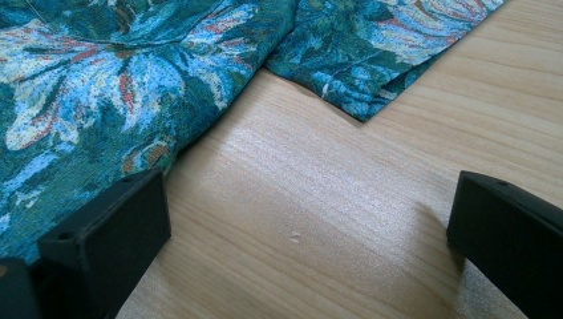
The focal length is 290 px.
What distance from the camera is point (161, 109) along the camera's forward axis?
0.324ft

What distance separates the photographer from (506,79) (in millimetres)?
126

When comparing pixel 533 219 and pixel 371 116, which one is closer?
pixel 533 219

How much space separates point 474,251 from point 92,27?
0.575ft

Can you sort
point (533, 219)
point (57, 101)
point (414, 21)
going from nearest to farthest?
point (533, 219)
point (57, 101)
point (414, 21)

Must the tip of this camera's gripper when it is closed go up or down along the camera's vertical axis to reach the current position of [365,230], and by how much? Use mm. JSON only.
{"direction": "down", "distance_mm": 17}

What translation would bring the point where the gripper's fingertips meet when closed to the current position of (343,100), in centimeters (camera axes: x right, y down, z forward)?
(1.6, -3.0, 0.2)

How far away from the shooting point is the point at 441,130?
0.114 m

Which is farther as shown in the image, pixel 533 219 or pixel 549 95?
pixel 549 95

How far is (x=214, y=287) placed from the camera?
0.287 feet

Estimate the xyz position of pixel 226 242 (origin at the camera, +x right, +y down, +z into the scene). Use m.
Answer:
(-0.018, 0.027, 0.094)

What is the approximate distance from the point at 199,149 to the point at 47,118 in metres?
0.059

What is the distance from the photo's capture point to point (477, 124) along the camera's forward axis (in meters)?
0.115

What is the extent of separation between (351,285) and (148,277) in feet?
0.205

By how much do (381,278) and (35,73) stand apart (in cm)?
14.7

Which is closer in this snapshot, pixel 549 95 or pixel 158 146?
pixel 158 146

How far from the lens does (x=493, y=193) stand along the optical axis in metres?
0.068

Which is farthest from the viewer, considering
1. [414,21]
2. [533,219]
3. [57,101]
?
[414,21]

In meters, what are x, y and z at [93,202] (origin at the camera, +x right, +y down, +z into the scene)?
(-0.041, 0.010, 0.063)

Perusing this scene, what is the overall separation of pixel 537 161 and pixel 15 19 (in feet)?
0.766

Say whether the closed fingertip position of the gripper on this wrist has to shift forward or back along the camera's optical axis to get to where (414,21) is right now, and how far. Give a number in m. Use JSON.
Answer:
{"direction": "forward", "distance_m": 0.027}

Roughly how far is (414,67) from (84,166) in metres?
0.136

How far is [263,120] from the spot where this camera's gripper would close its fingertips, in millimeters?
27

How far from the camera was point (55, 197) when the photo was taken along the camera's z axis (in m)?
0.095

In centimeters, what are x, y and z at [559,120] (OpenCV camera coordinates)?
(11.2, -1.6, 11.6)

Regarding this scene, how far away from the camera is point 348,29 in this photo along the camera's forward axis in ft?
0.448

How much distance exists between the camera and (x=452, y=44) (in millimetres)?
133
